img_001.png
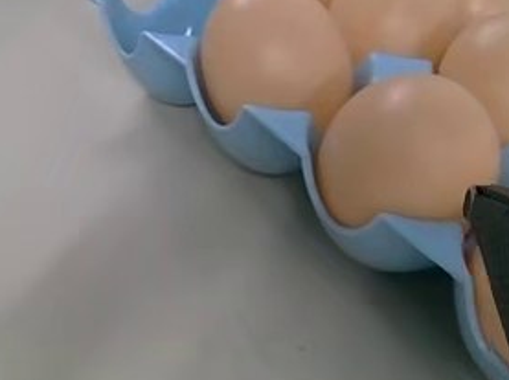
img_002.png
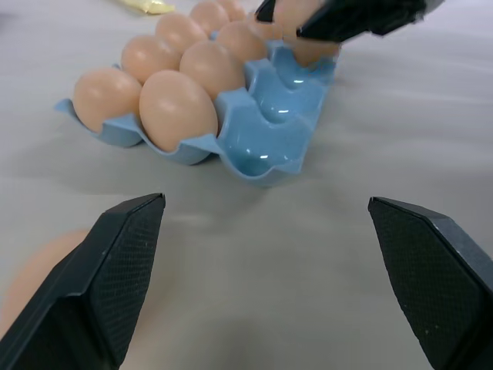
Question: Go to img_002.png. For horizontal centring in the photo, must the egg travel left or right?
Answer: Right

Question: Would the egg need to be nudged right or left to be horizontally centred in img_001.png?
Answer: Left

